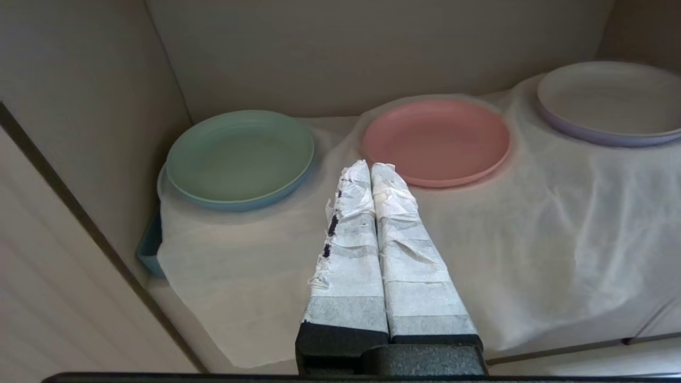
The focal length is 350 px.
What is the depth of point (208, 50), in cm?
58.7
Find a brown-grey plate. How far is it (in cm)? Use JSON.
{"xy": [612, 101], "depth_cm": 51.5}
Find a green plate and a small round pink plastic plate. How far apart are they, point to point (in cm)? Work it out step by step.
Green plate: pixel (239, 154), depth ~ 49.9 cm
Small round pink plastic plate: pixel (436, 141), depth ~ 50.1 cm
Difference across the image ~ 28.6 cm
Depth difference = 50.1 - 49.9 = 0.2 cm
Straight-line distance = sqrt(difference across the image**2 + depth difference**2) = sqrt(28.6**2 + 0.2**2) = 28.6 cm
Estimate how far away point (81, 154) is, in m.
0.34
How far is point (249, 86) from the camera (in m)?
0.63
